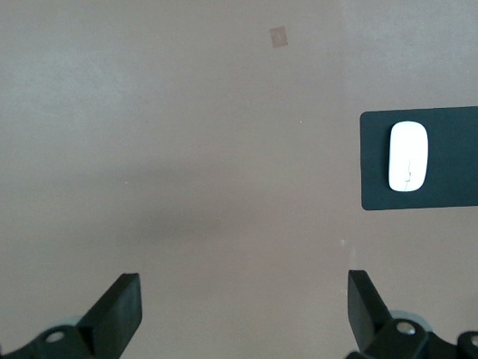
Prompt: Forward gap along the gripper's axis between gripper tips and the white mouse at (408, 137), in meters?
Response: 0.385 m

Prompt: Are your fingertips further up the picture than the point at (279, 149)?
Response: no

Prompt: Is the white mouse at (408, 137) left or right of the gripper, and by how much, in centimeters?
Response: right by 22.8 cm

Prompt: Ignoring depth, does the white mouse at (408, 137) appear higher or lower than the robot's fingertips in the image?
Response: higher

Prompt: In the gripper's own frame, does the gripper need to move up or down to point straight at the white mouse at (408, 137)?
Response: up

